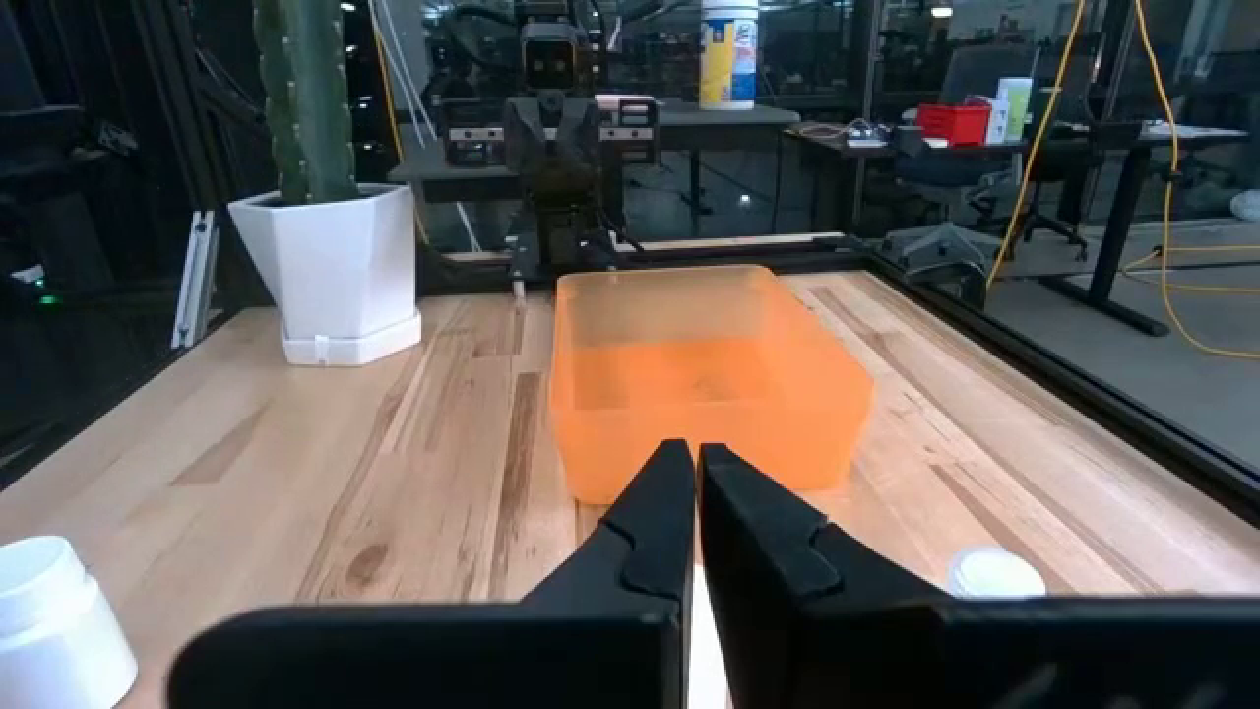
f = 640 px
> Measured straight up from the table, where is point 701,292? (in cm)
4.3 centimeters.
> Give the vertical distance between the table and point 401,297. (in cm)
4.4 centimeters.
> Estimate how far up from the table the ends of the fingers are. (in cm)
17.6 centimeters.
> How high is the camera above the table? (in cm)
24.1 centimeters.
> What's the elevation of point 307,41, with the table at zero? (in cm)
25.7 centimeters.
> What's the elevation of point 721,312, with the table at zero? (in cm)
2.3 centimeters.
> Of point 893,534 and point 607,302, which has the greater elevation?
Point 607,302.
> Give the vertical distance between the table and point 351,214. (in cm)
13.0 centimeters.
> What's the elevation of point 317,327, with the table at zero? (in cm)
3.5 centimeters.
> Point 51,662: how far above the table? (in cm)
4.2 centimeters.
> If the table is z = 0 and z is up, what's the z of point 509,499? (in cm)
0.0 centimeters.
